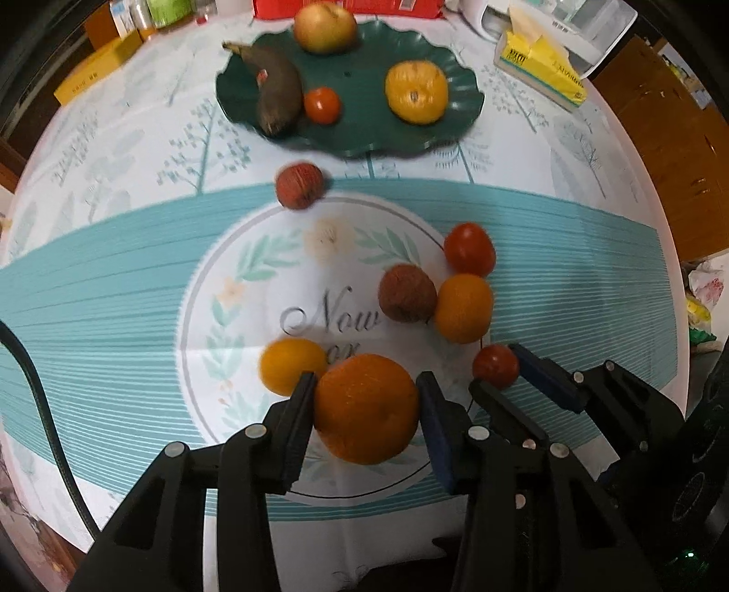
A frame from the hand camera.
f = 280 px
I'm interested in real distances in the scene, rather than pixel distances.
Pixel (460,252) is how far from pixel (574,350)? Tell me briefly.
Best guess: 13.9 cm.

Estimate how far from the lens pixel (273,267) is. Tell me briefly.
Somewhere near 16.6 cm.

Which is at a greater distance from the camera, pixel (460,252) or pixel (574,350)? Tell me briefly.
Farther: pixel (574,350)

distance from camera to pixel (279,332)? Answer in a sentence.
That's 16.0 cm.

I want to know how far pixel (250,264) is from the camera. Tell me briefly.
About 16.4 cm.

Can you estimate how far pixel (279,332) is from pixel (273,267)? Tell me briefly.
About 4.0 cm.

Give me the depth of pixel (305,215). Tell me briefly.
Looks like 17.3 cm.

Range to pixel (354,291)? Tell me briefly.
Around 16.9 cm.

